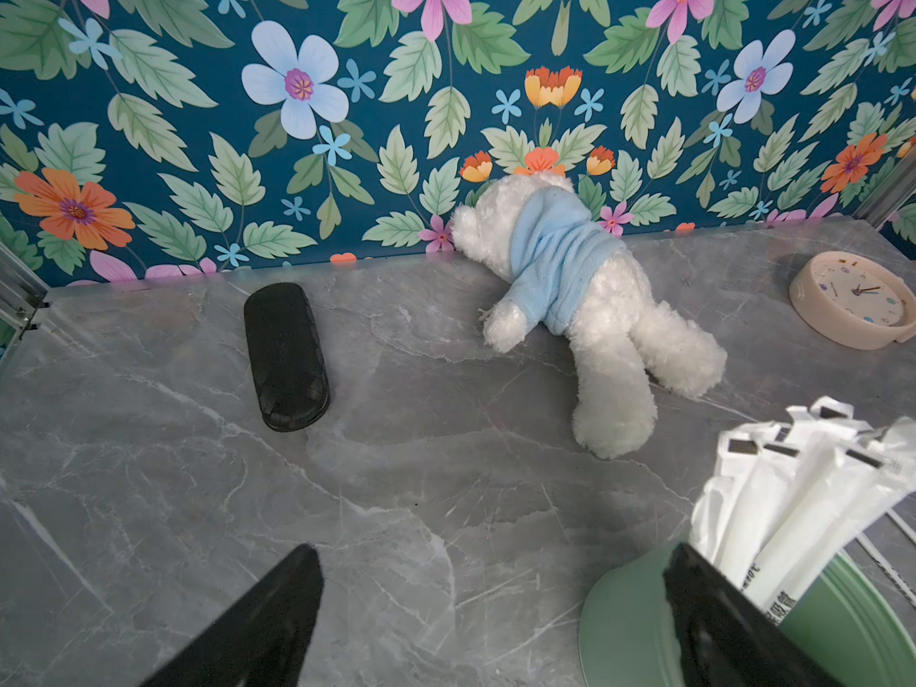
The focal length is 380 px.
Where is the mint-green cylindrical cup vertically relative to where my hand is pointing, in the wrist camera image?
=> 4.1 in down.
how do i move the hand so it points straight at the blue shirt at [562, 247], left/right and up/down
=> 2.3 in to the right, 0.0 in up.
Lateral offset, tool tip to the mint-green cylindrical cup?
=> 6.4 in to the right.
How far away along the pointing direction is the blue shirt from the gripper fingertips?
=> Approximately 12.0 in.
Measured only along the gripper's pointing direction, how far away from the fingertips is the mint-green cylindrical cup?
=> Approximately 1.7 in.
